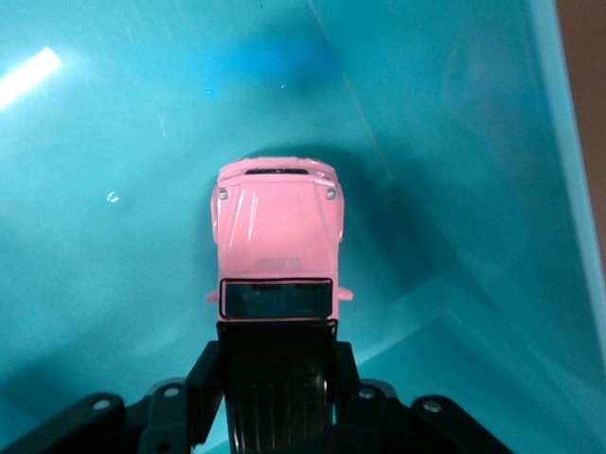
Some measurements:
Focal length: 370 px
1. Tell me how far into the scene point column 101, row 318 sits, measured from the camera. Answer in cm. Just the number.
18.0
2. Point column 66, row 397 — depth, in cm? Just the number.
19.4
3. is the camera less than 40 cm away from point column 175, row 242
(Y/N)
Y
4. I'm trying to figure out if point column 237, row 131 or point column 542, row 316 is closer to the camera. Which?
point column 542, row 316
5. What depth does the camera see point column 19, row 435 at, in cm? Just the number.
18.8
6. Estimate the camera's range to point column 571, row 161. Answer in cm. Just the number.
8.4
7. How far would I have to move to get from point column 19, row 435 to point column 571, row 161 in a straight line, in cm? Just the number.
26.4
